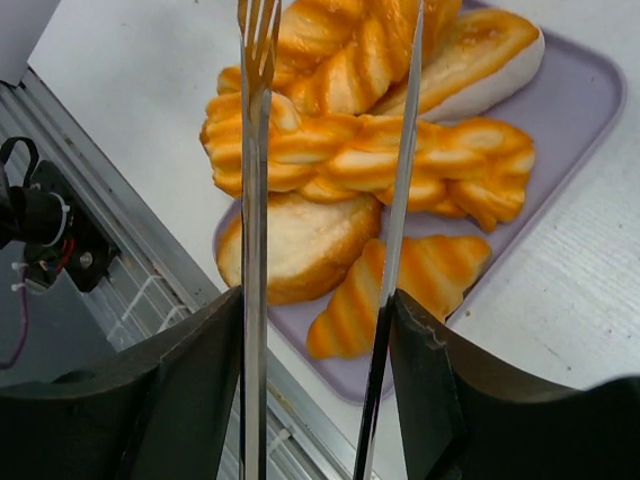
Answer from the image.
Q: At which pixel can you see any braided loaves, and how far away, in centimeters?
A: 358,158, 29.1 centimetres
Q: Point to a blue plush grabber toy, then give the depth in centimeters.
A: Not in this picture.
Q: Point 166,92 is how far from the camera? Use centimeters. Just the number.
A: 50.6
